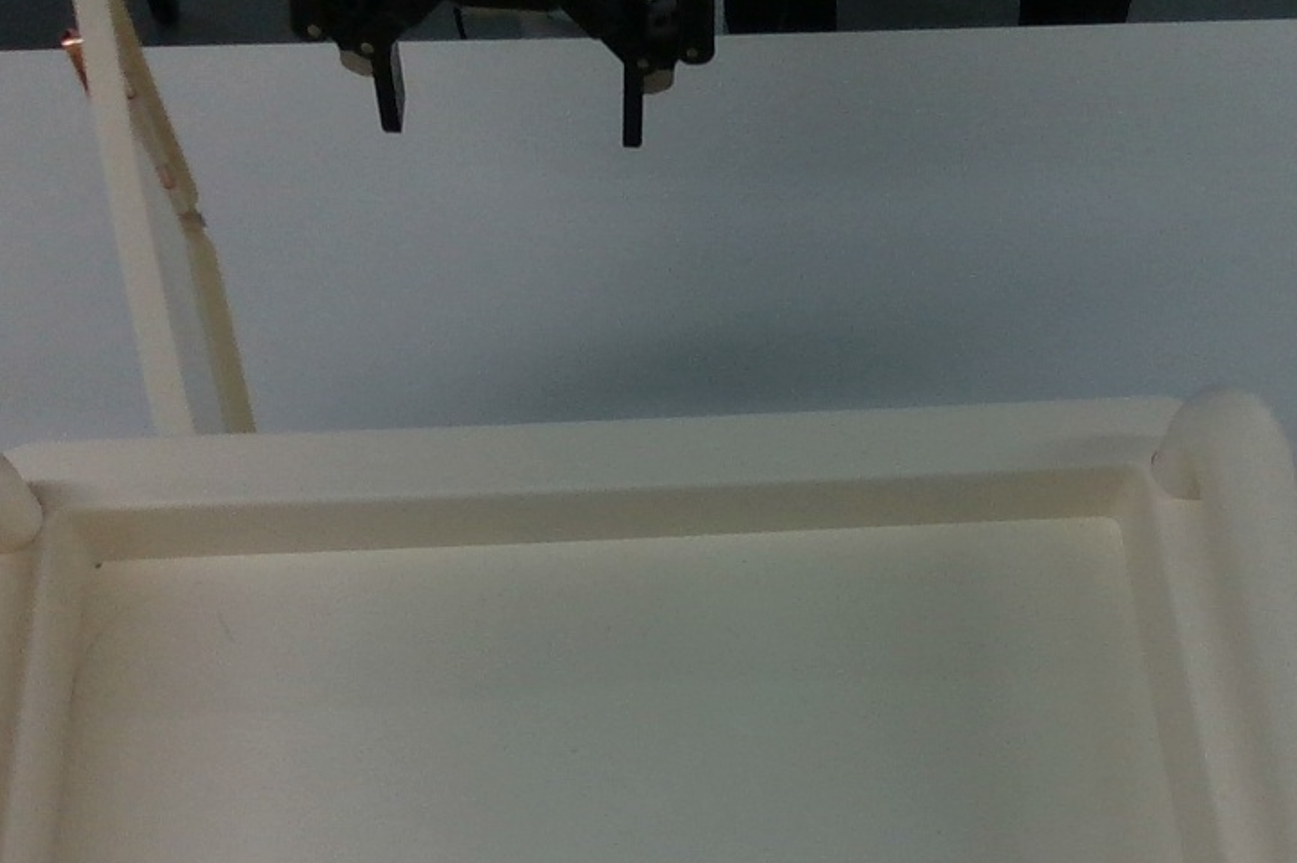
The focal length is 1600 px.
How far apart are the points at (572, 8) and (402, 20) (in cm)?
6.2
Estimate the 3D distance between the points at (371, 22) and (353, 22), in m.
0.010
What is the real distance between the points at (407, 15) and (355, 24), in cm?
2.7
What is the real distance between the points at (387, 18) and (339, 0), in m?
0.022
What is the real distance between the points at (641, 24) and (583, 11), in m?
0.034
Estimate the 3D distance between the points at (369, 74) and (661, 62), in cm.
11.1
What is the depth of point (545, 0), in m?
0.573
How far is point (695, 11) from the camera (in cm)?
57.6
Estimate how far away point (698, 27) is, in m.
0.582
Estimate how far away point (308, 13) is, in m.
0.576
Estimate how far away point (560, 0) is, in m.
0.566
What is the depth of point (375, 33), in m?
0.583
